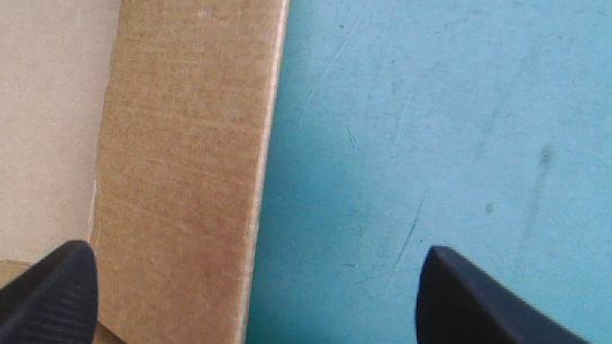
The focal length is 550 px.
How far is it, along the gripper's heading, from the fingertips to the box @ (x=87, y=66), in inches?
Approximately 7.1 in.
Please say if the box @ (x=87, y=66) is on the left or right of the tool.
left
